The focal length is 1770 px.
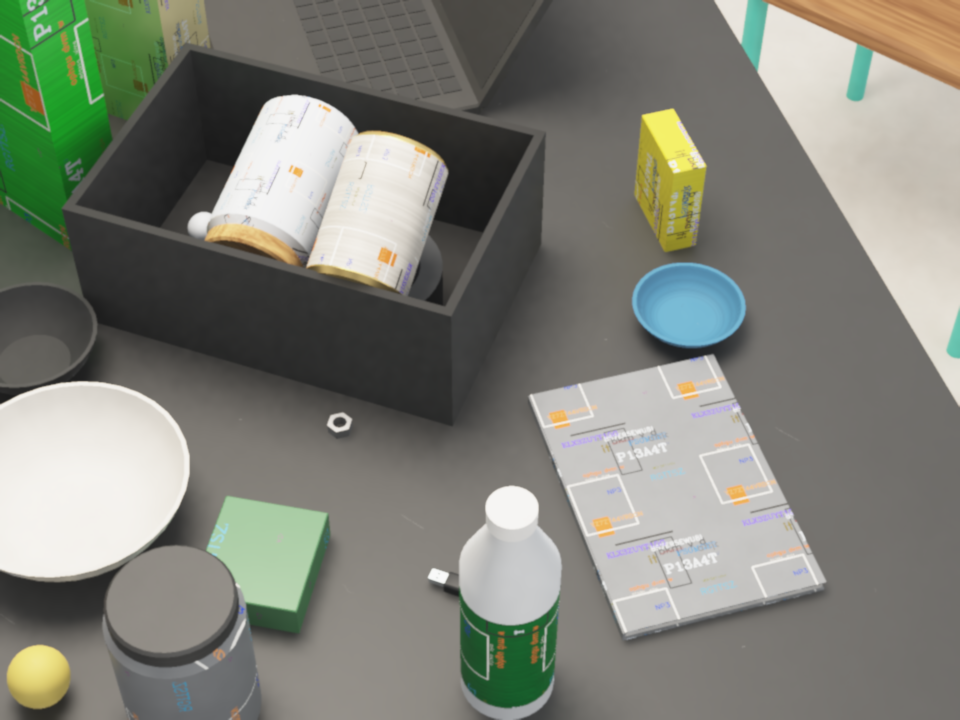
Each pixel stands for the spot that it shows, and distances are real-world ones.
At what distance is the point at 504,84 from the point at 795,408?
42.2 centimetres

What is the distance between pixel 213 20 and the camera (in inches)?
62.50

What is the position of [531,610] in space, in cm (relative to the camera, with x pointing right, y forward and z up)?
(3.0, 104.9, -14.8)

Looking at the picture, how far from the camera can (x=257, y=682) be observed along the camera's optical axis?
1121mm

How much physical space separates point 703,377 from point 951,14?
3.483 feet

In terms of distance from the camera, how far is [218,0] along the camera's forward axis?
5.270 feet

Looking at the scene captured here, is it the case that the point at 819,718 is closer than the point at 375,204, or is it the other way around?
the point at 819,718

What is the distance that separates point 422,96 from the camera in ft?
4.99

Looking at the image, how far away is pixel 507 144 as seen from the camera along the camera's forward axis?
1.34 m

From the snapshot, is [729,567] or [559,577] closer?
[559,577]

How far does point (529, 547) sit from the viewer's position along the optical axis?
3.377 ft

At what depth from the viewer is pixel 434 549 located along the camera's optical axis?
1228mm

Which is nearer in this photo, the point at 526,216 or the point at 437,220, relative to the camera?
the point at 526,216

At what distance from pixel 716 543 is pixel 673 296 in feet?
0.78

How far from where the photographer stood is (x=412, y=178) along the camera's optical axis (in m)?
1.24

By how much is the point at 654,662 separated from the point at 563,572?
9.2 cm

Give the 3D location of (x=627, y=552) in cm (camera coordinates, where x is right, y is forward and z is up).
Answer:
(10.1, 121.5, -13.2)
